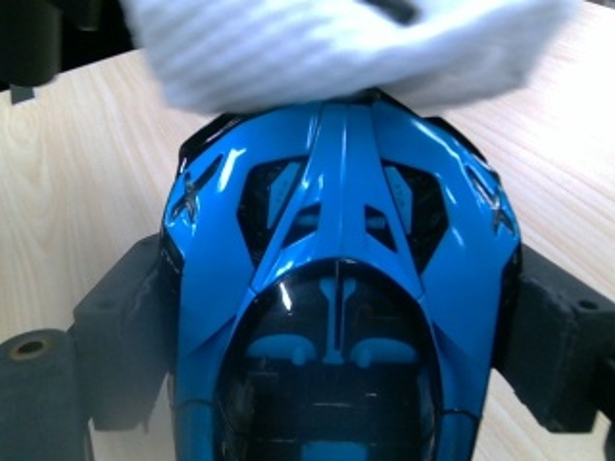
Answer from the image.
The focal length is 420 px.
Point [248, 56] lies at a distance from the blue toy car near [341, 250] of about 44 mm.
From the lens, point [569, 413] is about 71 mm away.
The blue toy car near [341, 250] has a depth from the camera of 67 mm.
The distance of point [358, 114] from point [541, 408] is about 58 mm.
